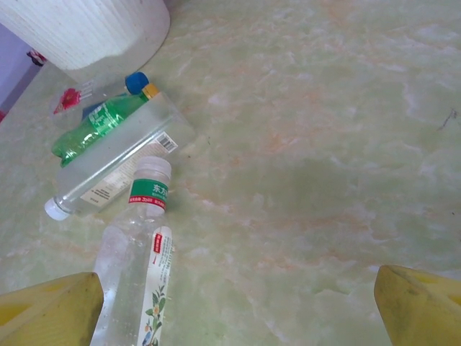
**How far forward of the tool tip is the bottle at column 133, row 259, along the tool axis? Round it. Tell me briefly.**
Around 13 centimeters forward.

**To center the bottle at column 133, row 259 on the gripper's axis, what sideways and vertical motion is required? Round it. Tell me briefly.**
Move the gripper 9 centimeters left and 11 centimeters down.

